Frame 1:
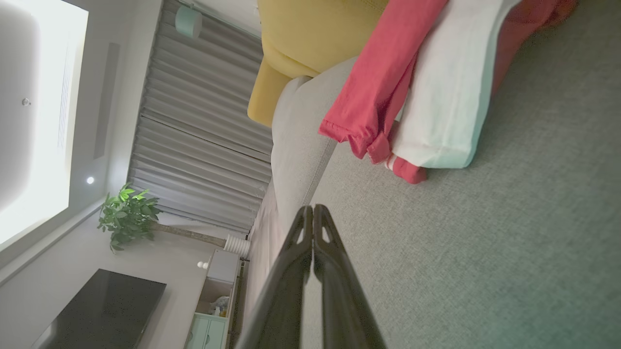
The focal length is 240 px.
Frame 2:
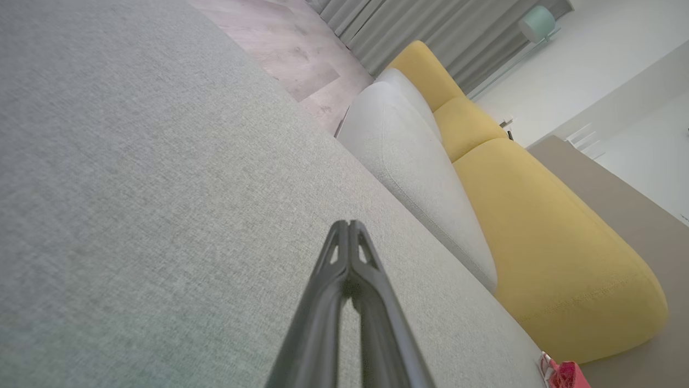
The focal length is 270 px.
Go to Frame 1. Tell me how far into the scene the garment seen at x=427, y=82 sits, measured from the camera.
The depth is 0.5 feet.

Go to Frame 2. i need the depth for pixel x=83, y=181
Roughly 0.4 feet.

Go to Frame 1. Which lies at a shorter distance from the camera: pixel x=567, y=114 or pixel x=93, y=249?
Going with pixel x=567, y=114.

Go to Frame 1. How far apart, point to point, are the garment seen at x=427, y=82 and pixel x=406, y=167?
Roughly 0.2 feet.

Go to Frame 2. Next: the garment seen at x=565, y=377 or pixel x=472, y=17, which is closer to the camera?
The garment seen at x=565, y=377 sits closer.

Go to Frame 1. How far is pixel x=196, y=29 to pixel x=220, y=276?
I'd say 9.3 feet.

